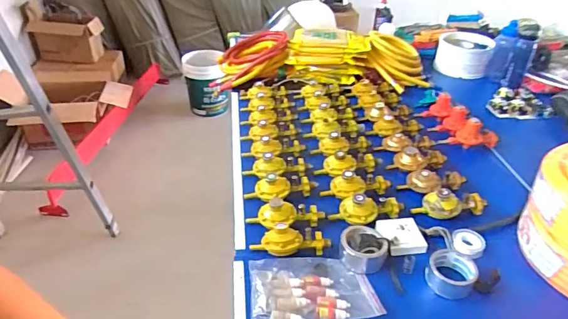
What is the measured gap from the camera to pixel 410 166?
1129 mm

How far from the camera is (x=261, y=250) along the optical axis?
879 millimetres

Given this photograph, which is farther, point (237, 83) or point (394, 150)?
point (237, 83)

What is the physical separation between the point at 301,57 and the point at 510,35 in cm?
84.6

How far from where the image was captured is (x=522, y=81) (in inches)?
64.39

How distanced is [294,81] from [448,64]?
0.73m

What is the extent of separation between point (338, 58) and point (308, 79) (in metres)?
0.14

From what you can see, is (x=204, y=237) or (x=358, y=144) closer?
(x=358, y=144)

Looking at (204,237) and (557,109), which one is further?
(204,237)

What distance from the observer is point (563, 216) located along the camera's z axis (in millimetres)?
788

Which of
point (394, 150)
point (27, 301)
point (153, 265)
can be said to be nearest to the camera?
point (27, 301)

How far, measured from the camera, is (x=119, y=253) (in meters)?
1.94

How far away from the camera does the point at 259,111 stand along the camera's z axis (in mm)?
1352

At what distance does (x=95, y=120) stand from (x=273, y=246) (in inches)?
84.29

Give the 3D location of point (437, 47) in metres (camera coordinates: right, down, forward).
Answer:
(0.707, -0.514, 1.924)

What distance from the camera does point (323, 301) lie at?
0.78 m

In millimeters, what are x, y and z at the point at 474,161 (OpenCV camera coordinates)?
(565, 5, 1240)

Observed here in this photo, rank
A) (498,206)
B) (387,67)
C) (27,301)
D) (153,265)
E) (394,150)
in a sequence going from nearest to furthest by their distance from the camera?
(27,301), (498,206), (394,150), (387,67), (153,265)

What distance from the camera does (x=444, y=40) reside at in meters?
1.92

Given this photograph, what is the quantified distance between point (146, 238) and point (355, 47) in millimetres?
1306

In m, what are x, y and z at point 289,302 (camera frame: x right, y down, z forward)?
(0.010, 0.265, 0.775)

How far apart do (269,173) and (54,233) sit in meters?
1.46

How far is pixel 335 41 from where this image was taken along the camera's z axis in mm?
1676
